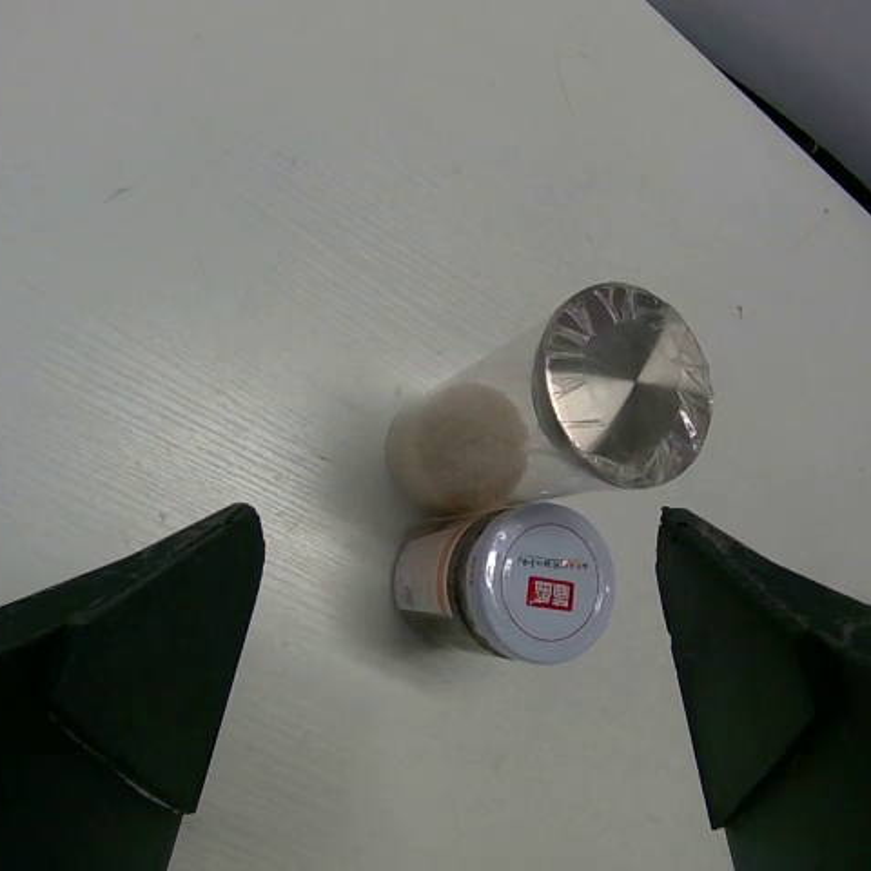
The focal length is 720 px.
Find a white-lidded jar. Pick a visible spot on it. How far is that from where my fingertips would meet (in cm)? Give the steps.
Where the fingertips would meet: pixel (456, 522), depth ≈ 14.9 cm
White-lidded jar: pixel (532, 585), depth ≈ 26.8 cm
Ahead = object depth - fingertip depth = 26.8 - 14.9 = 11.9 cm
Right of the fingertips ≈ 2.4 cm
Down from the fingertips ≈ 3.7 cm
Straight-line distance = sqrt(ahead^2 + right^2 + down^2) = sqrt(11.9^2 + 2.4^2 + 3.7^2) = 12.7 cm
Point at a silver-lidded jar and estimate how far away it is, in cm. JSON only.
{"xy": [625, 385], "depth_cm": 23.0}
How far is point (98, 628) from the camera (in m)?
0.087
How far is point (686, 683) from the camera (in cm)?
12.6
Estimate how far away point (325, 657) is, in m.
0.322
